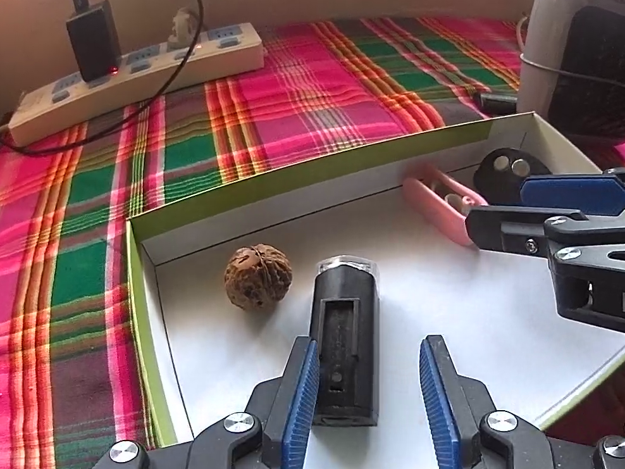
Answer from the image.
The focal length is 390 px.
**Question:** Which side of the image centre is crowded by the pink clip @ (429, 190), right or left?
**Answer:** right

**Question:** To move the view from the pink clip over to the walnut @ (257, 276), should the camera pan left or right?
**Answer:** left

